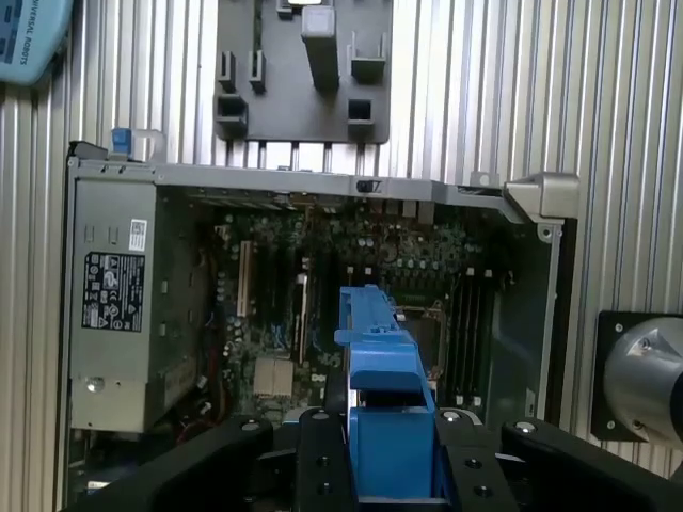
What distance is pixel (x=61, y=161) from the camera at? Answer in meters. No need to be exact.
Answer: Depth: 0.51 meters.
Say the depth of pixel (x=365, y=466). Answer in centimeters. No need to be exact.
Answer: About 10 centimeters from the camera.
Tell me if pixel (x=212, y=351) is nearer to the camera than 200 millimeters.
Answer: no
